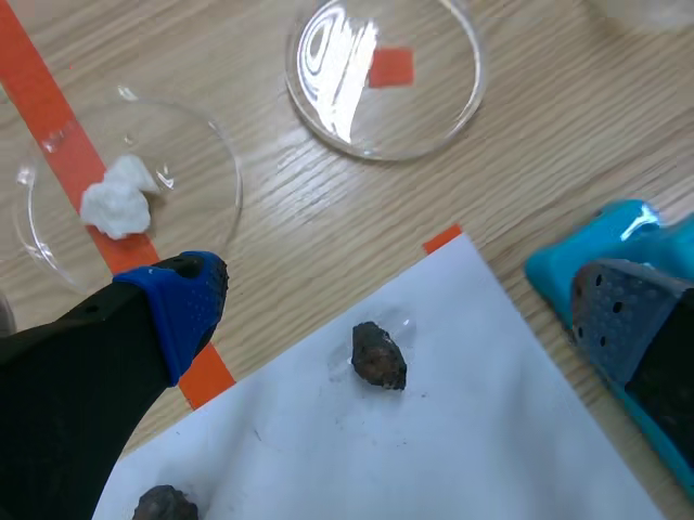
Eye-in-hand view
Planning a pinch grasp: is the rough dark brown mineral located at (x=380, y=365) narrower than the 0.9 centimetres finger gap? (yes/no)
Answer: No
